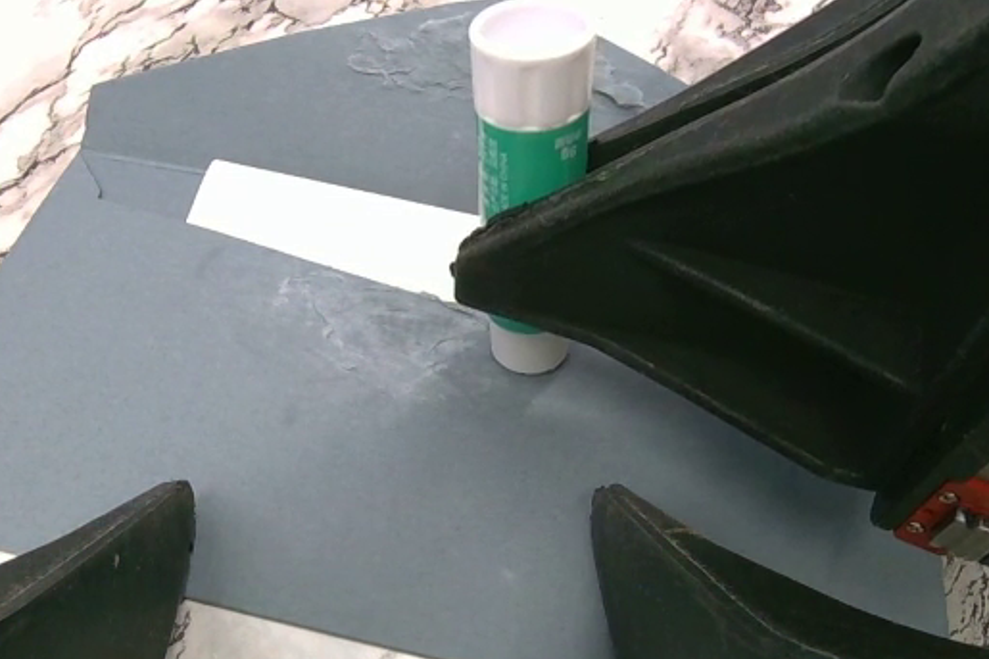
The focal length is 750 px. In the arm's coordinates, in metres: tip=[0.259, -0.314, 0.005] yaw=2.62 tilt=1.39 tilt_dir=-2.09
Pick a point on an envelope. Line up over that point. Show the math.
Envelope: pixel (392, 487)
Where the gripper would land: (391, 513)
Gap right in the picture ≈ 0.000 m
Gap up in the picture ≈ 0.006 m
Picture right, in the arm's axes = (cos(yaw), sin(yaw)) = (cos(2.62), sin(2.62)) = (-0.867, 0.498)
Picture up, in the arm's axes = (-sin(yaw), cos(yaw)) = (-0.498, -0.867)
Move = gap right * picture right + gap up * picture up = 0.000 * (-0.867, 0.498) + 0.006 * (-0.498, -0.867) = (-0.003, -0.005) m
New position = tip + move = (0.259, -0.314) + (-0.003, -0.005) = (0.256, -0.319) m
Length of the move = sqrt((-0.003)^2 + (-0.005)^2) = 0.006 m
Lined up already (within 0.02 m)? 0.006 < 0.02, so yes
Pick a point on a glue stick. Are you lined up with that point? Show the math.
Glue stick: pixel (534, 48)
Where the gripper would land: (391, 513)
Gap right in the picture ≈ 0.024 m
Gap up in the picture ≈ 0.045 m
Picture right, in the arm's axes = (cos(yaw), sin(yaw)) = (cos(2.62), sin(2.62)) = (-0.867, 0.498)
Picture up, in the arm's axes = (-sin(yaw), cos(yaw)) = (-0.498, -0.867)
Move = gap right * picture right + gap up * picture up = 0.024 * (-0.867, 0.498) + 0.045 * (-0.498, -0.867) = (-0.043, -0.027) m
New position = tip + move = (0.259, -0.314) + (-0.043, -0.027) = (0.216, -0.341) m
Length of the move = sqrt((-0.043)^2 + (-0.027)^2) = 0.051 m
Lined up (within 0.02 m)? 0.051 >= 0.02, so no
